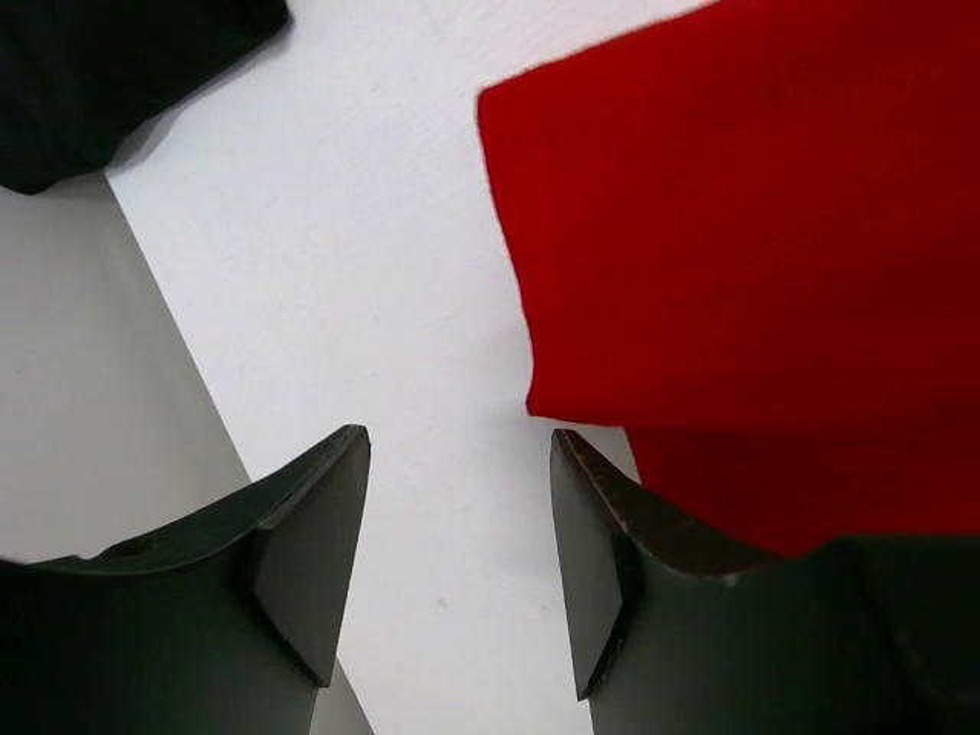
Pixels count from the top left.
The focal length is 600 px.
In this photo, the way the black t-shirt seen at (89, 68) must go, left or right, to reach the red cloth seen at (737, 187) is right.
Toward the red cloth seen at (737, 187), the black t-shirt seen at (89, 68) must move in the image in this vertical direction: down.
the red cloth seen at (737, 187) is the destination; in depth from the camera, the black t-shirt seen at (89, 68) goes closer
